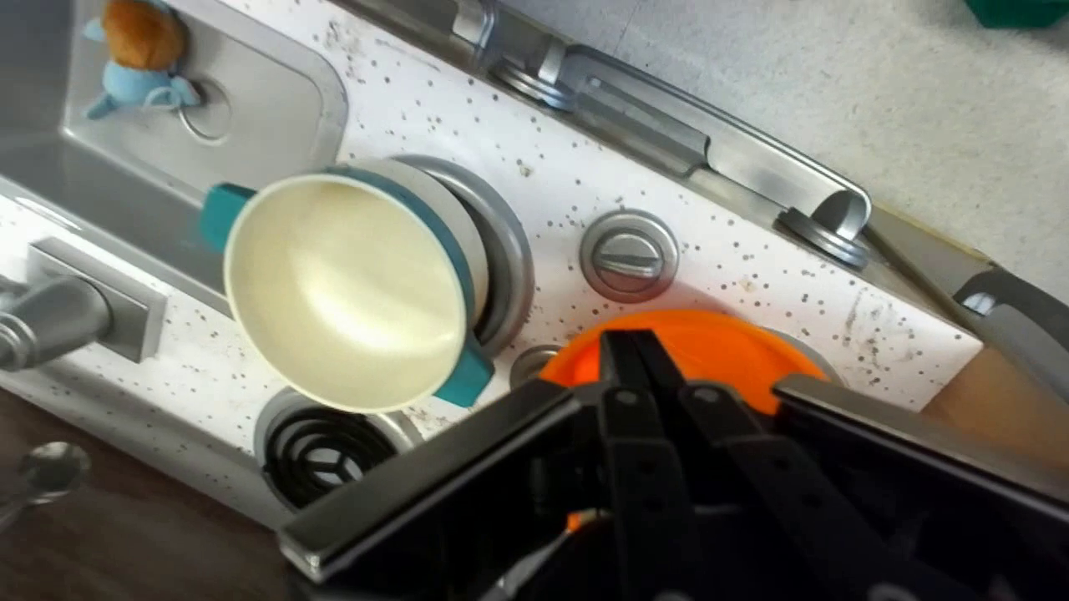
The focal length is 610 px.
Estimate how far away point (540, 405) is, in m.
0.118
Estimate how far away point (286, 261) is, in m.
0.334
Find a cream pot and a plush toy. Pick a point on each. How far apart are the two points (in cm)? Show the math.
Cream pot: at (342, 288), depth ≈ 35.6 cm
Plush toy: at (140, 55), depth ≈ 39.2 cm
Difference in the image plane ≈ 20.5 cm
Depth difference = 39.2 - 35.6 = 3.6 cm
Total distance = sqrt(difference in the image plane^2 + depth difference^2) = sqrt(20.5^2 + 3.6^2) = 20.8 cm
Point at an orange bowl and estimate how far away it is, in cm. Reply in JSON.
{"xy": [726, 355], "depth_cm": 31.2}
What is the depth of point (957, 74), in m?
0.764
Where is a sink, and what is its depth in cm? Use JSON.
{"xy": [267, 88], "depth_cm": 40.5}
